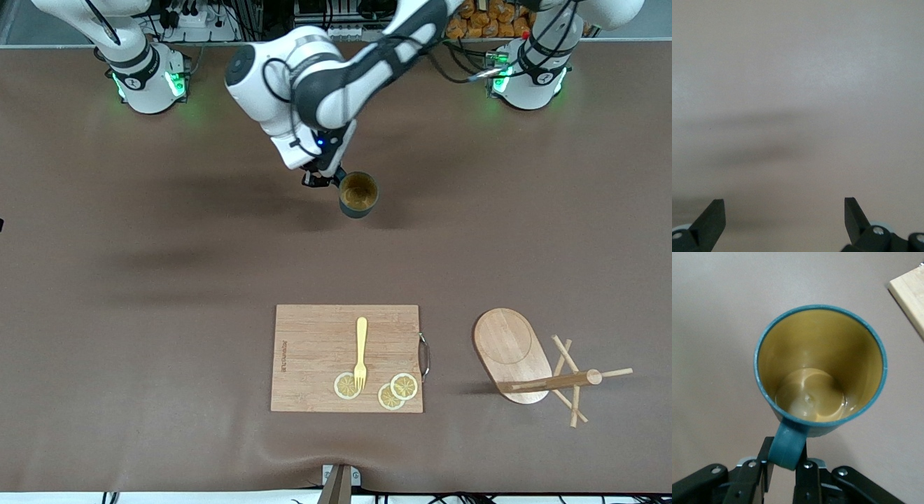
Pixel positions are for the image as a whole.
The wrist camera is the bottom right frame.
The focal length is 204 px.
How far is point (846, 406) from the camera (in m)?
0.17
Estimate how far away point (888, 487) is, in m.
0.29
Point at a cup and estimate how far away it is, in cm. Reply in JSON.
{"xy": [819, 365], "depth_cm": 17.7}
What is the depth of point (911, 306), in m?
0.33
